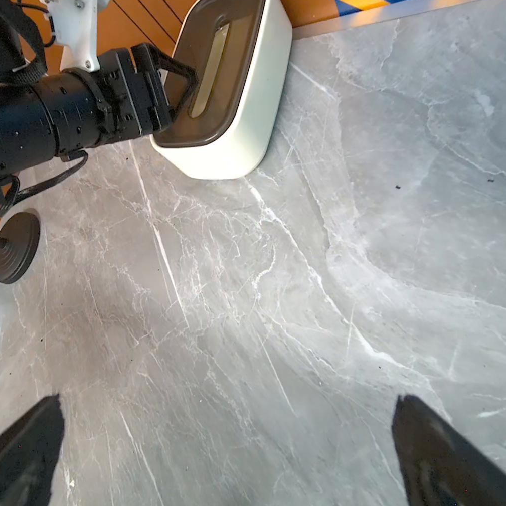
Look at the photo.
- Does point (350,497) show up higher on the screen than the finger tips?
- No.
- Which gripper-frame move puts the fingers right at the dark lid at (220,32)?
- Left by 1.2 cm; up by 9.7 cm; forward by 35.3 cm.
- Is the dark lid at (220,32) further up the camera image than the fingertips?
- Yes.
